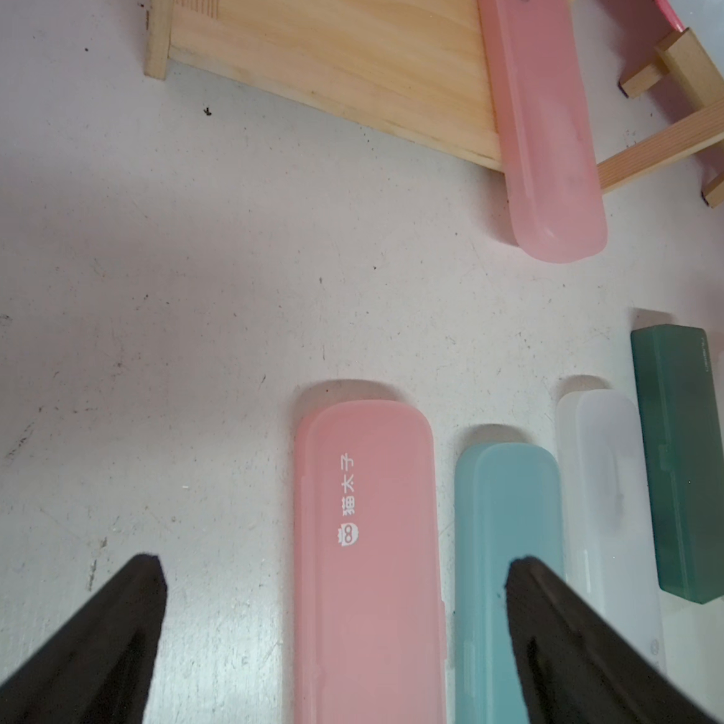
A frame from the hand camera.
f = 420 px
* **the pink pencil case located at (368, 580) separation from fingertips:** 11 cm
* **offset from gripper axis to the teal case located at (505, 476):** right by 10 cm, down by 9 cm
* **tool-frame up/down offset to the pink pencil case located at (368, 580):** down by 9 cm
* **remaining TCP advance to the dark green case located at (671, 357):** 23 cm
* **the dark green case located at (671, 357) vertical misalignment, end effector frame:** down by 7 cm
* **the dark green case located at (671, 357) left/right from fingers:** right by 27 cm
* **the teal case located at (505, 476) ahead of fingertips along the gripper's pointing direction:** 12 cm
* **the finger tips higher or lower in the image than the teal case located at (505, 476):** lower
